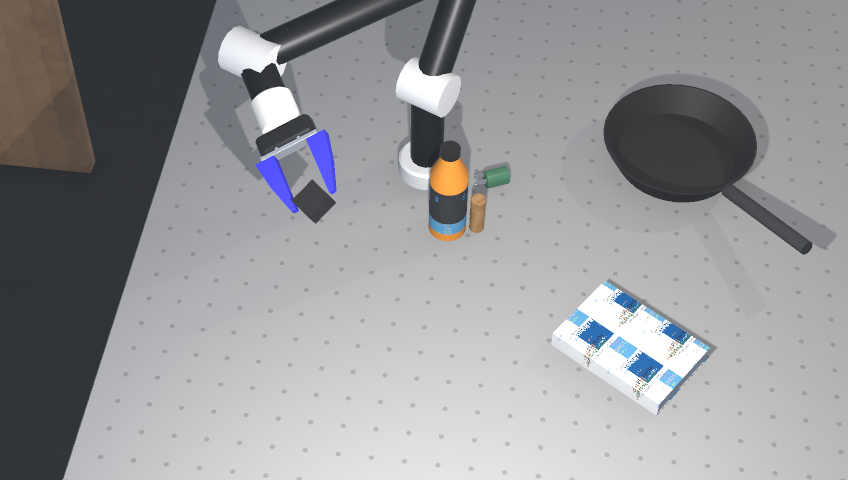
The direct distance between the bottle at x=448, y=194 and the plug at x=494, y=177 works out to 0.15 meters.
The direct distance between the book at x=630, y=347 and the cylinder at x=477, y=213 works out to 0.31 meters.
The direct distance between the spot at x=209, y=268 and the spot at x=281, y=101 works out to 0.31 meters.
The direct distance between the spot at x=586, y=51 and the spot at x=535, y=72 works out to 0.10 meters.
